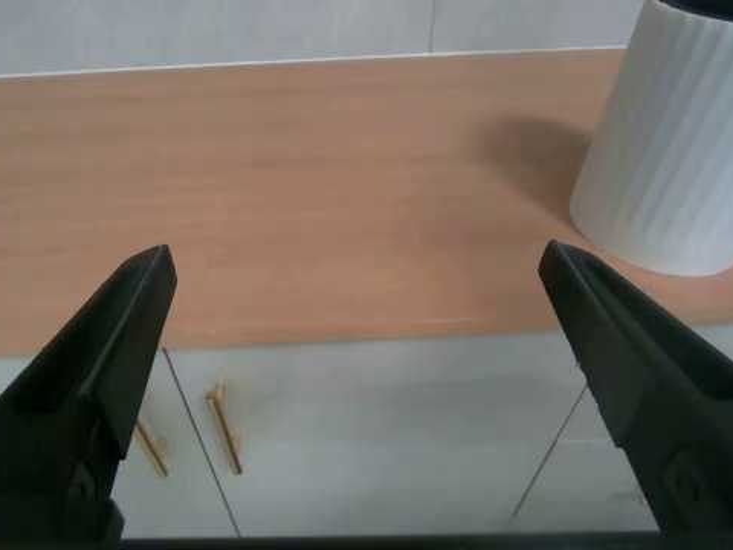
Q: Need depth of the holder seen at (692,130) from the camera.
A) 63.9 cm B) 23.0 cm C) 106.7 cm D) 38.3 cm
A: D
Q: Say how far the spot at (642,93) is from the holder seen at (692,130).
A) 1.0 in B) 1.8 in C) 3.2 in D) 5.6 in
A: B
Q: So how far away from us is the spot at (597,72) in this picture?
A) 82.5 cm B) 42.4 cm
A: A
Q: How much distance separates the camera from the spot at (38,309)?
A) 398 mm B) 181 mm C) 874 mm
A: A
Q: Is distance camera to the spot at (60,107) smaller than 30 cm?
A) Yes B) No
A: B
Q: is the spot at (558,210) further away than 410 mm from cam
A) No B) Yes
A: B
